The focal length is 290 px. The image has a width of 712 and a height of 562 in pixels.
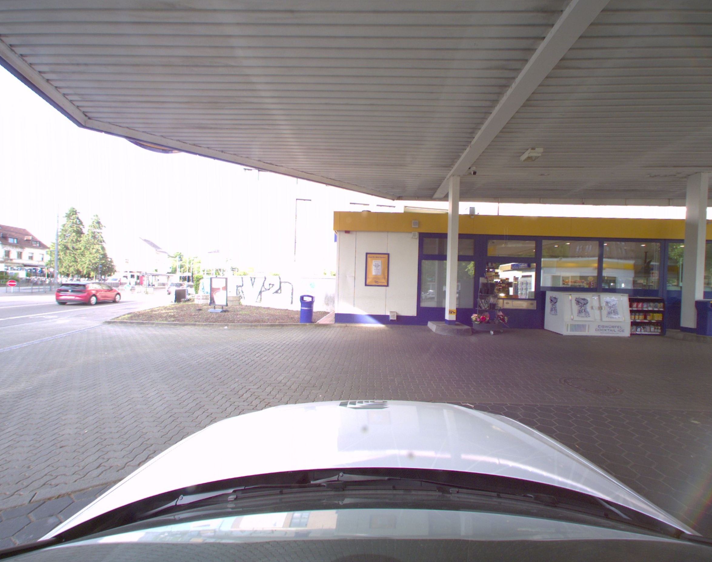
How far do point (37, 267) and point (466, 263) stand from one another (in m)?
95.5

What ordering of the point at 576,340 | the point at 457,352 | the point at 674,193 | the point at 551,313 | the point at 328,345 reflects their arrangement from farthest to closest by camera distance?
1. the point at 674,193
2. the point at 551,313
3. the point at 576,340
4. the point at 328,345
5. the point at 457,352

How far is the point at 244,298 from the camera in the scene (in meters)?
18.5

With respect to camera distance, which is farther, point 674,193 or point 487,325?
point 674,193

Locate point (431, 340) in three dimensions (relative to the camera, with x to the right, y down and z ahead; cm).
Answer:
(189, 146, 726)

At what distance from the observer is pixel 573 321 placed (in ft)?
26.7

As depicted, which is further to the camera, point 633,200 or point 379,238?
point 633,200

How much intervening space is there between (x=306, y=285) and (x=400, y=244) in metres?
7.16

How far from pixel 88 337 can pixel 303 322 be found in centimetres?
620

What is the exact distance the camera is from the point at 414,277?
30.6 ft

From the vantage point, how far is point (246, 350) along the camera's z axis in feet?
21.5

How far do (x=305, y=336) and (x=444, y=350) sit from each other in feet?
11.9

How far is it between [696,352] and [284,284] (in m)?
15.3

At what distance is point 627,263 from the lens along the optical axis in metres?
13.9

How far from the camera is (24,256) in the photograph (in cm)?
6799

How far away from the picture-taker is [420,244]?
30.7 ft

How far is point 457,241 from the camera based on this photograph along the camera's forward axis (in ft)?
27.8

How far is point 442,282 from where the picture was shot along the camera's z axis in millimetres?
9355

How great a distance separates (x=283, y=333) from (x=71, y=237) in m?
81.7

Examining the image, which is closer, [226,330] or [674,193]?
[226,330]

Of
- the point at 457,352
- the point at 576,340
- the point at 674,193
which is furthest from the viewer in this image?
the point at 674,193

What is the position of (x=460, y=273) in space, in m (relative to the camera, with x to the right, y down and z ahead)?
(3.34, -0.22, 9.31)

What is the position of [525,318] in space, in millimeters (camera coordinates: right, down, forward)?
(5344, 1164, 9150)
